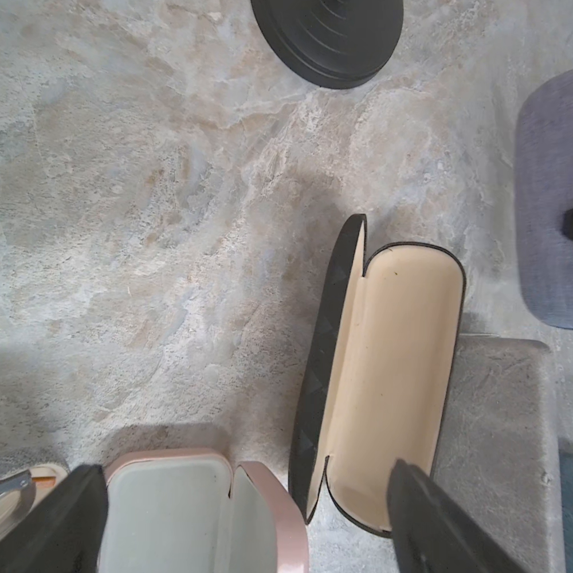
Operator: Give me the side offset to the case at (373,395), measured from the fingertips. I need it in cm. Tell me briefly.
Robot: Around 8.1 cm to the right.
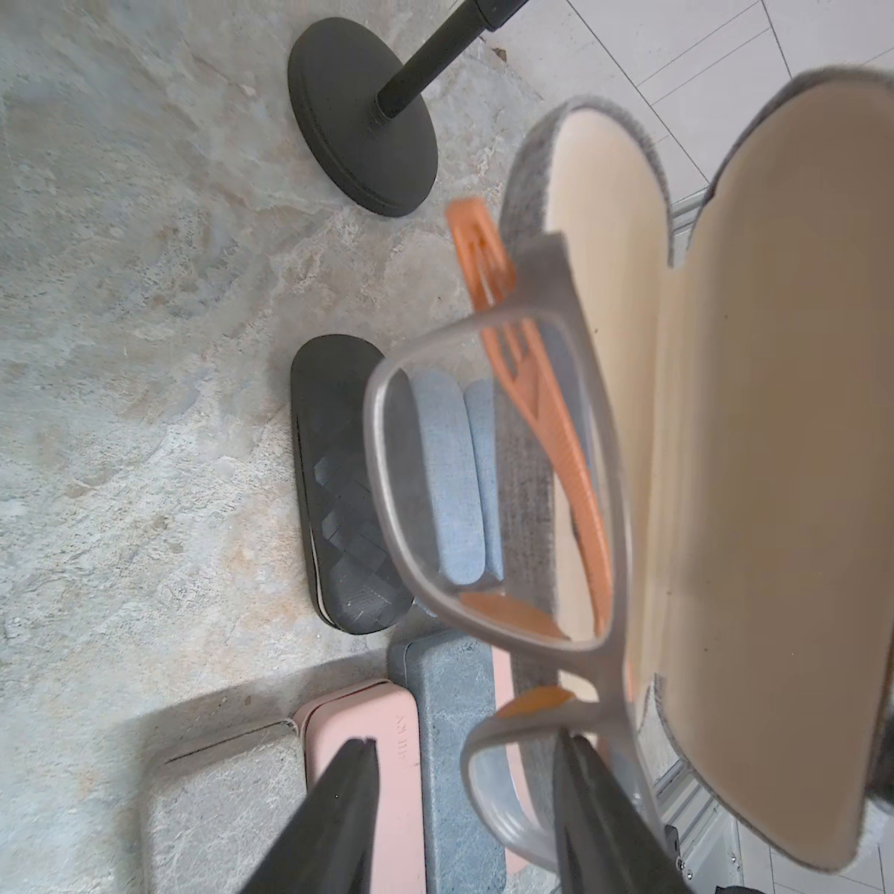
Operator: Give me the side offset to the black stand at (363,116), measured from the fingertips. I need it in cm. Tell me briefly.
Robot: Around 6.9 cm to the left.
